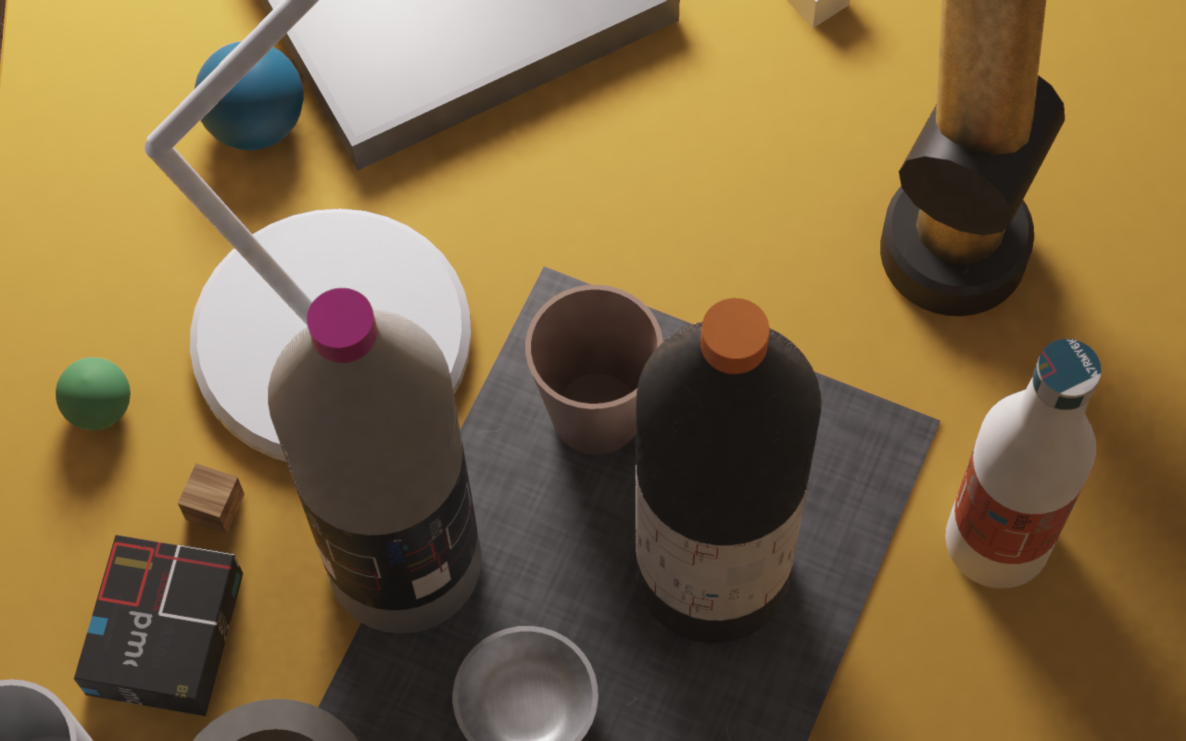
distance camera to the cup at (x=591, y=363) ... 131 cm
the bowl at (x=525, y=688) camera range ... 124 cm
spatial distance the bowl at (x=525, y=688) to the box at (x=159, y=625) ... 20 cm
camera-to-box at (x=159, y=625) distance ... 123 cm
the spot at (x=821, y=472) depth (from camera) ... 130 cm
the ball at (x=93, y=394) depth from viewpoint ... 128 cm
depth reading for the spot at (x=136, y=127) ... 141 cm
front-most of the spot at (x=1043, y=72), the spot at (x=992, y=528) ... the spot at (x=992, y=528)
